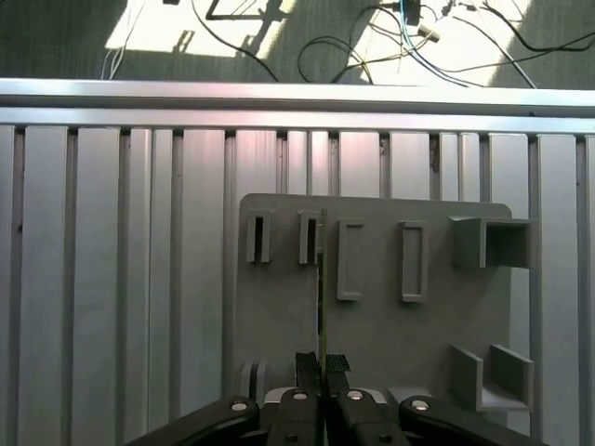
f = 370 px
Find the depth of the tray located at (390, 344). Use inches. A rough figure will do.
Depth: 11 inches.

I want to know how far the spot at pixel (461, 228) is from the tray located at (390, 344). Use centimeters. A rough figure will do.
The distance is about 10 centimeters.

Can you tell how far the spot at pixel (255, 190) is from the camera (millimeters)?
About 281 millimeters from the camera.

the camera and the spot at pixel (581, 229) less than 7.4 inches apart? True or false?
False.

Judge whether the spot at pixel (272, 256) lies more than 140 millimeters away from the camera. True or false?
True.

